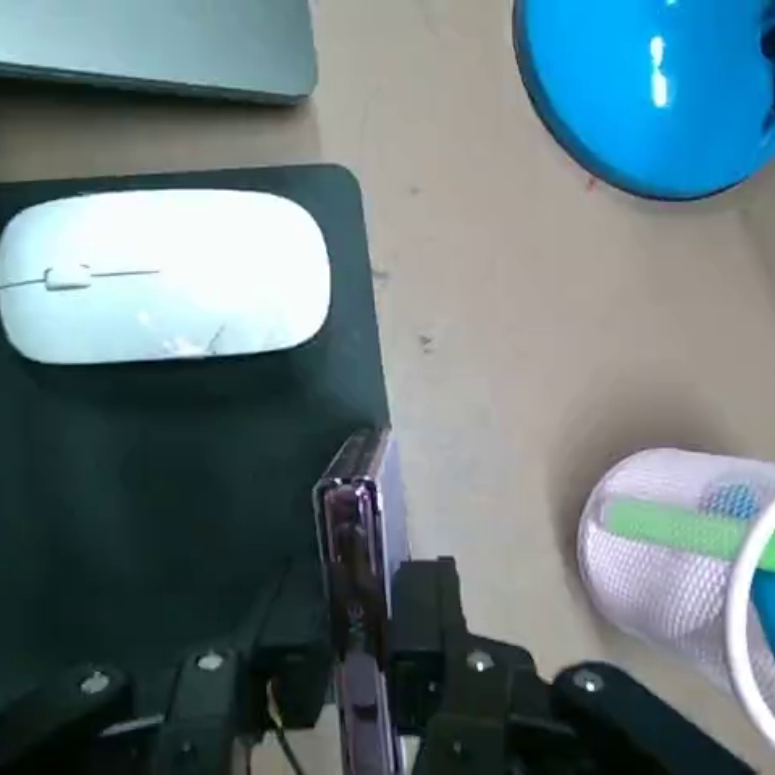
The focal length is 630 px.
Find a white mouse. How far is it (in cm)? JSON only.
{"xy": [126, 275], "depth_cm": 20.5}
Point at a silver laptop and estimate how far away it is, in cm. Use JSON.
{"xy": [236, 49], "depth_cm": 20.6}
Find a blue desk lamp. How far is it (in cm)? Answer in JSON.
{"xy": [670, 96], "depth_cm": 26.8}
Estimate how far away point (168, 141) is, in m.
0.233
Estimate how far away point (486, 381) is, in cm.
25.6
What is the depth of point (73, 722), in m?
0.089
